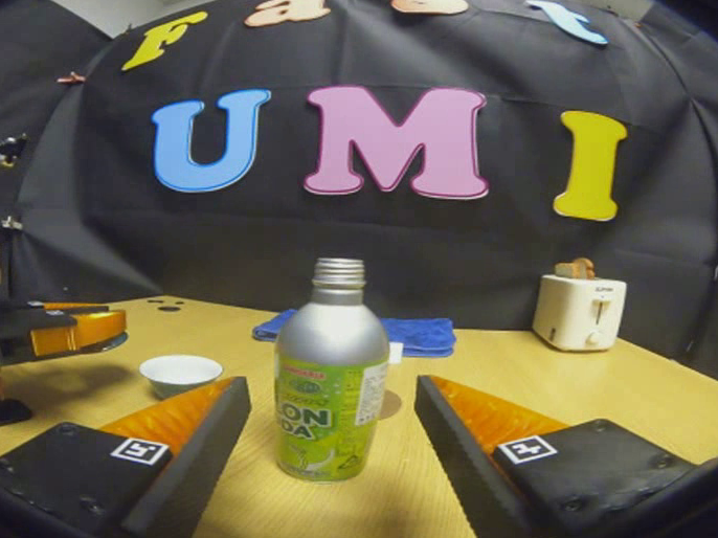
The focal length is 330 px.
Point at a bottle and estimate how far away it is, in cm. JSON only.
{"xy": [333, 349], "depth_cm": 16.1}
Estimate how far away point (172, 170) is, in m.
0.682
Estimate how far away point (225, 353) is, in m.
0.451
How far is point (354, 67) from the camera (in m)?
0.578
